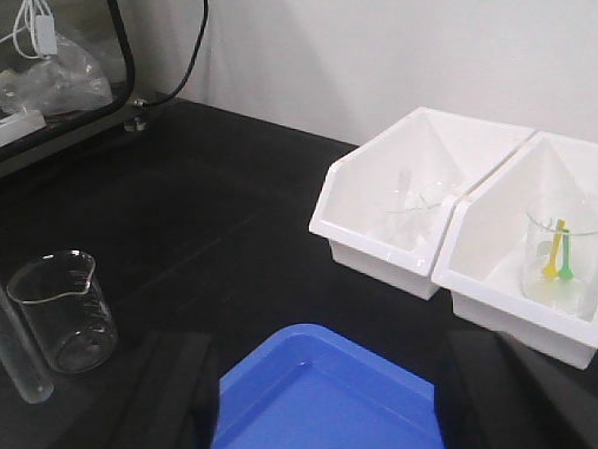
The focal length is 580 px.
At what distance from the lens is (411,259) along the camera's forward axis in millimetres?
565

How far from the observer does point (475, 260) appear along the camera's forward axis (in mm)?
588

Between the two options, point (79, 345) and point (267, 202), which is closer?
point (79, 345)

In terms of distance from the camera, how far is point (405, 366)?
53.5cm

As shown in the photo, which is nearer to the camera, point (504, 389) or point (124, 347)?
point (504, 389)

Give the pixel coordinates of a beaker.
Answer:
[64, 313]

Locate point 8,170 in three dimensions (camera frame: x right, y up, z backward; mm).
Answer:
(-468, 87, -977)

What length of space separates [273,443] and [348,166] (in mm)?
310

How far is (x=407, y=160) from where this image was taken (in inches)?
29.06

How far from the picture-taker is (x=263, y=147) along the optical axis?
3.203ft

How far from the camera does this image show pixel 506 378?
101mm

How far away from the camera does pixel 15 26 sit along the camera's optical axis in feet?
2.927

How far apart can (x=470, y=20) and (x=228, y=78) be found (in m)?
0.517

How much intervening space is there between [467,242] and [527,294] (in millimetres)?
96

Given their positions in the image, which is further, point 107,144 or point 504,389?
point 107,144

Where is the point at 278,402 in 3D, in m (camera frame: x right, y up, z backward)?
(-0.018, -0.158, -0.521)

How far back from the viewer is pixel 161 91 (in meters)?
1.258

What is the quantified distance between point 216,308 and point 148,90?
0.742 metres
